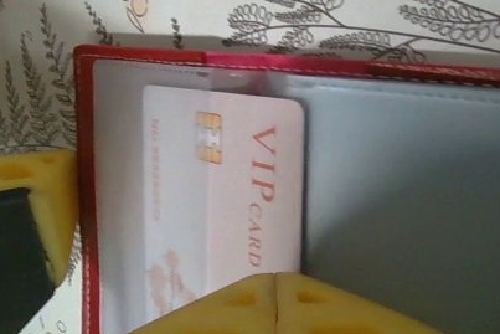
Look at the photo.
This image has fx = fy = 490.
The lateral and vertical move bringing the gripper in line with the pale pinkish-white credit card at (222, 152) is 0.012 m to the left and 0.013 m up.
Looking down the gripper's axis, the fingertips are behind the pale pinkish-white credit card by 0.032 m.
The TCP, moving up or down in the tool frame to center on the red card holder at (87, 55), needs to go 0.024 m up.
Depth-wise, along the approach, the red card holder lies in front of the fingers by 0.073 m.
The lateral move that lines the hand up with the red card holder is 0.057 m to the left.
